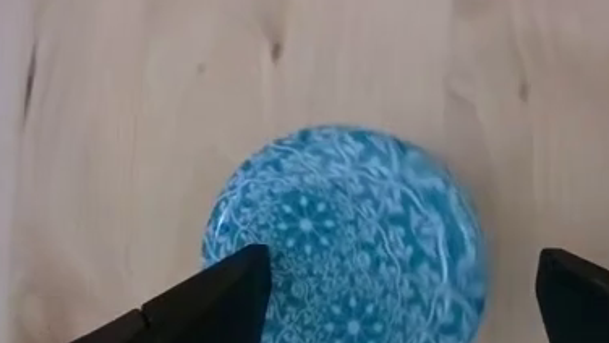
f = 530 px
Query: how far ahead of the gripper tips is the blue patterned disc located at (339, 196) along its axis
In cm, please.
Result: 0.7 cm.
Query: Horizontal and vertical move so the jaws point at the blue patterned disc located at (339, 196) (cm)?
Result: Left by 1.3 cm; up by 1.4 cm.
